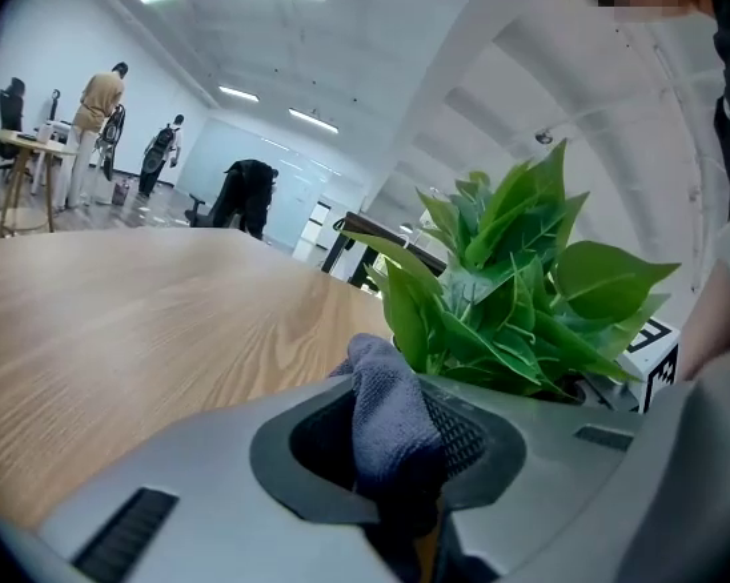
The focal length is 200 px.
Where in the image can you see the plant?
[517,300]

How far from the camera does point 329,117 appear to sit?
3604 millimetres

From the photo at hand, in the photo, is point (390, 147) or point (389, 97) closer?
point (390, 147)

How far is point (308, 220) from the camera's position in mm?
5060

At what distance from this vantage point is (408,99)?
2.56 meters

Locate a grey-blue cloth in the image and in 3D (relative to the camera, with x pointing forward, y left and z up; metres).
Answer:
[390, 409], at (0.078, -0.010, -0.050)

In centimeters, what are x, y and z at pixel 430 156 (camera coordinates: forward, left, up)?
(377.7, -143.5, 302.1)

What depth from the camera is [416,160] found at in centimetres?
419.6

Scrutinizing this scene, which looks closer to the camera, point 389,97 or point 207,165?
point 389,97

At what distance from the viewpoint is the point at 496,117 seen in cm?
203.6

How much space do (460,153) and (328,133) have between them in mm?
3052

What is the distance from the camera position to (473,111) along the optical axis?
214.7cm

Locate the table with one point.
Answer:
(119,326)

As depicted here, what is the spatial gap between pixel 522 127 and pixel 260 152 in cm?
546.8

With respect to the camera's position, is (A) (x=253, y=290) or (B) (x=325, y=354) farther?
(A) (x=253, y=290)

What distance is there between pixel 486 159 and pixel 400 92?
204.4 cm

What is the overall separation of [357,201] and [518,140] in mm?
4179

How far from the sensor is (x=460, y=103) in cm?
212.9

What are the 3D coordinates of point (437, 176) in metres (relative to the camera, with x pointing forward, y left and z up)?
(4.350, -1.781, 2.877)

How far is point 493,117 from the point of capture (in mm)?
2064
